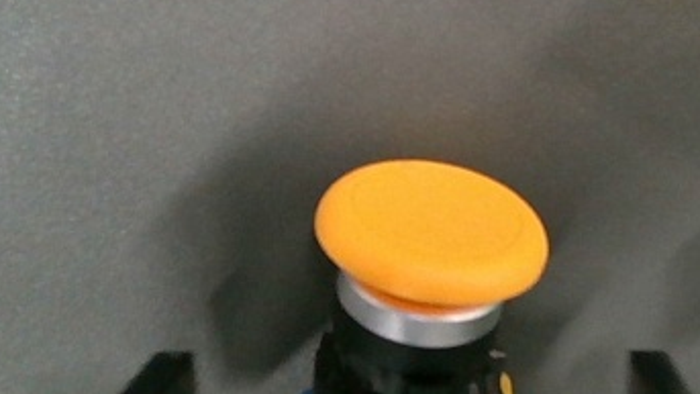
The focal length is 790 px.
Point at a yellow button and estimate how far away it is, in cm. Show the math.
Pixel: (427, 233)
Edge pixels: (316, 214), (547, 253)
Size in pixels = sqrt((547 - 316)^2 + (253 - 214)^2) = 234 px
Actual size ≈ 4.0 cm
Distance from the camera = focal length * actual size / size in pixels = 790 * 4.0 / 234 = 13.5 cm
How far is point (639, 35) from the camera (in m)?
0.148
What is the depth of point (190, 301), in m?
0.154
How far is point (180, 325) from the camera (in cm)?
15.6
